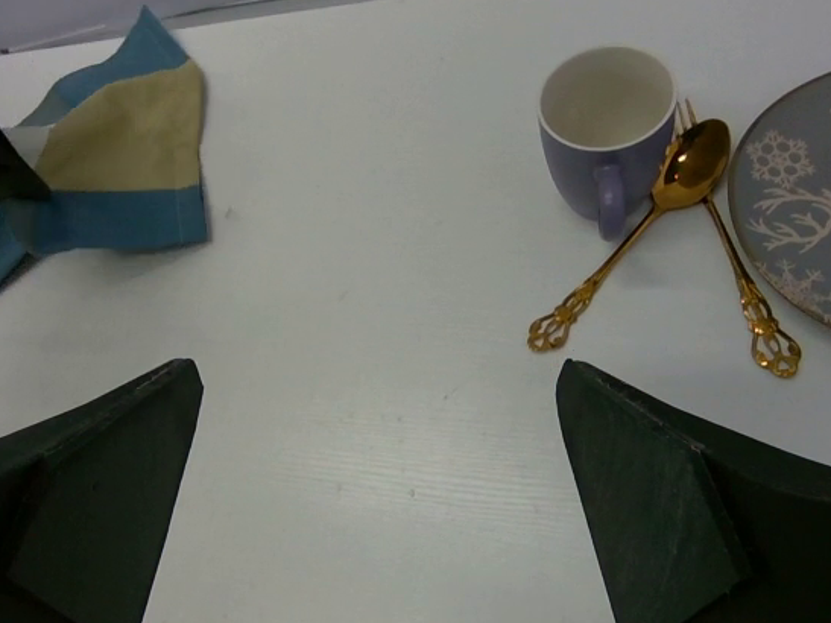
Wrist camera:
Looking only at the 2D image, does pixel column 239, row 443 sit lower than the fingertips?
Yes.

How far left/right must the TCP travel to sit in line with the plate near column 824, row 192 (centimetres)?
Right 28.9 centimetres.

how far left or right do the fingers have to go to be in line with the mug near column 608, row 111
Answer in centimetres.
Right 15.4 centimetres.

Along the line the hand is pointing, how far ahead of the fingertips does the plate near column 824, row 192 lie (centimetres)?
Approx. 21.7 centimetres.

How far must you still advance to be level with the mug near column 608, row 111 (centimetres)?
Approx. 26.9 centimetres.

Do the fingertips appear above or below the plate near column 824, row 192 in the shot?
Below.

